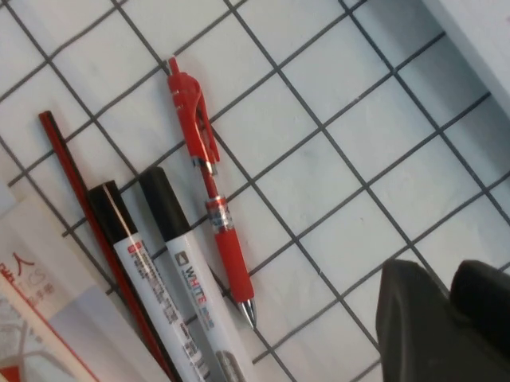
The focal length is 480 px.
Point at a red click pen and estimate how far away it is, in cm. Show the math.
Location: (216, 195)
Opposite edges: (179, 69), (256, 328)
Span in pixels = sqrt((256 - 179)**2 + (328 - 69)**2) = 270 px
True span ~ 14.4 cm
Depth = focal length * true span / span in pixels = 480 * 14.4 / 270 = 25.6 cm
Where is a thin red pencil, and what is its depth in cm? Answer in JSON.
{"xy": [76, 170], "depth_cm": 26.0}
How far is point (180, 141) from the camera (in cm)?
26.2
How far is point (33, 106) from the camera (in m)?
0.265
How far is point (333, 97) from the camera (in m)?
0.257
